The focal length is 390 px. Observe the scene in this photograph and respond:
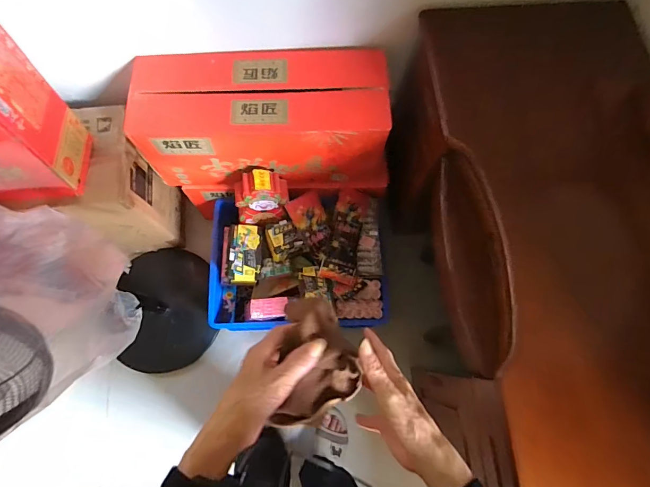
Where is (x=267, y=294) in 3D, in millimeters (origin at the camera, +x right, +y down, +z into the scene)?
(-179, 156, 1206)

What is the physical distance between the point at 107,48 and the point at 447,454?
1.20 metres

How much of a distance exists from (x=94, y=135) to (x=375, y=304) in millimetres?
915

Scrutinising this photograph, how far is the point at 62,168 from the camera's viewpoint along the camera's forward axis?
0.89m

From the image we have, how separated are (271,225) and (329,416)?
62.7 cm

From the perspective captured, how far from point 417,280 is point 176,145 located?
124.2 cm

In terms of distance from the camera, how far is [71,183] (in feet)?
3.00

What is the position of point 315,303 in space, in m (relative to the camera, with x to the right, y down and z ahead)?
(-0.016, 0.088, 0.581)

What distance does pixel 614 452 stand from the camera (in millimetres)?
733

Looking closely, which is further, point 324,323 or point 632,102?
point 632,102

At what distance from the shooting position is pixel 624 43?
2.507ft

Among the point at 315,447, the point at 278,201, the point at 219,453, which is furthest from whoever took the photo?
the point at 315,447

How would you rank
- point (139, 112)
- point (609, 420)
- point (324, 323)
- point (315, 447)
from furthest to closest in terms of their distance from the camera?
point (315, 447) → point (139, 112) → point (609, 420) → point (324, 323)

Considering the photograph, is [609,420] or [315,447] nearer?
[609,420]

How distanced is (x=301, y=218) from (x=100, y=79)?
67.9 cm

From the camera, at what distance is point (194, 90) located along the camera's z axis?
0.93m

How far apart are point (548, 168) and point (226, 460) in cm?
86.9

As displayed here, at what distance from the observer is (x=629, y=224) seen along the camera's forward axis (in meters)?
0.75

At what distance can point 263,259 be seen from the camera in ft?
3.79

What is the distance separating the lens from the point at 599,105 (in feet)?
2.64

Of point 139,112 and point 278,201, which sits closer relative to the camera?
point 139,112

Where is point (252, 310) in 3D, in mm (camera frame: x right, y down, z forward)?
(-196, 178, 1044)

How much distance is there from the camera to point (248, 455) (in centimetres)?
84.0
